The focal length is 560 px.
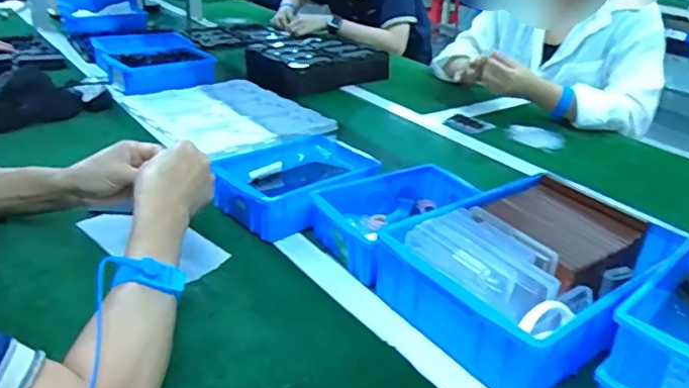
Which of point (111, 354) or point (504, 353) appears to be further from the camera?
point (504, 353)

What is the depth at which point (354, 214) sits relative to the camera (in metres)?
0.72

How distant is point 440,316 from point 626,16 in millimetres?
970

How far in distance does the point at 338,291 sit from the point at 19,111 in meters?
0.69

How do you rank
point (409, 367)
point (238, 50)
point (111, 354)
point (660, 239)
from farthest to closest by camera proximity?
point (238, 50) → point (660, 239) → point (409, 367) → point (111, 354)

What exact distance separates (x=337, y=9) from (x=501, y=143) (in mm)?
1053

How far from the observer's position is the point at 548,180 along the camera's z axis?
713 mm

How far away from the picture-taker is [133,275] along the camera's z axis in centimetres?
44.9

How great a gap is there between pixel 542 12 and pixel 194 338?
121.4cm

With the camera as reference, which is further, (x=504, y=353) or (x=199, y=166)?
(x=199, y=166)

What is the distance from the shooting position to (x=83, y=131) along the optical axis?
104.5cm

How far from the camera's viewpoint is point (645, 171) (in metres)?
0.97

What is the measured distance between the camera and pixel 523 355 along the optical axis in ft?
1.51

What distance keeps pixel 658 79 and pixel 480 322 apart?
89.2cm

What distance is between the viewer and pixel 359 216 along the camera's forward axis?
726 millimetres

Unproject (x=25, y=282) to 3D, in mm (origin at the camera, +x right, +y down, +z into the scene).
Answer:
(-334, 93, 593)

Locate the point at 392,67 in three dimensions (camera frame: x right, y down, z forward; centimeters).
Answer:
(11.8, -31.2, 137.3)

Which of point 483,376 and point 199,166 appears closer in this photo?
point 483,376

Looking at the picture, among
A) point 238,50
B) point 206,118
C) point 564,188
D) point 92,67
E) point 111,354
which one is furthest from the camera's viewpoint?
point 238,50

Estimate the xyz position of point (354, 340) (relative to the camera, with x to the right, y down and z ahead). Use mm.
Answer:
(9, 143, 552)

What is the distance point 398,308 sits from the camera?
0.59 meters

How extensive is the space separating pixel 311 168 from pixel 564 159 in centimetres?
49.0

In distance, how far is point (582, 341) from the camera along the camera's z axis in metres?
0.49
